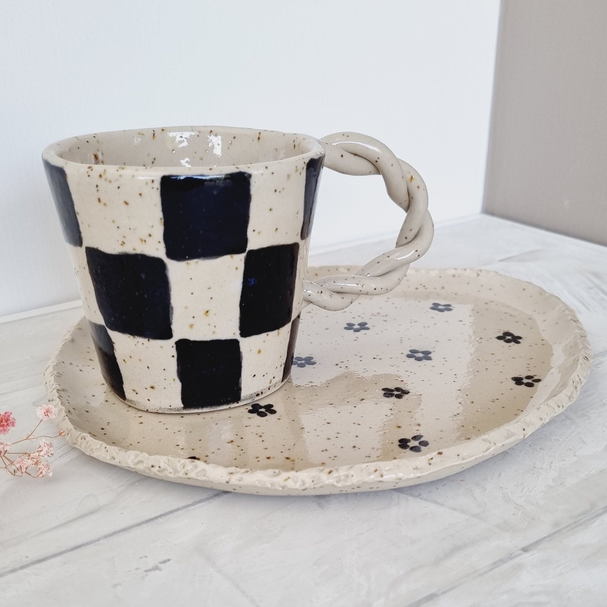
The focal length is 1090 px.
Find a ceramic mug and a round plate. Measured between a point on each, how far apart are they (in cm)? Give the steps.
Ceramic mug: pixel (209, 251), depth ≈ 35.4 cm
Round plate: pixel (354, 394), depth ≈ 39.3 cm
Gap across the image ≈ 7.0 cm
Depth gap = 39.3 - 35.4 = 3.9 cm
Straight-line distance = √(gap across the image² + depth gap²) = √(7.0² + 3.9²) = 8.0 cm
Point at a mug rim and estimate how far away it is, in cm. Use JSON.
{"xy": [69, 142], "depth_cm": 38.8}
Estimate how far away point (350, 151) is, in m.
0.407
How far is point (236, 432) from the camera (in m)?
0.366
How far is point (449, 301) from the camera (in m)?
0.487
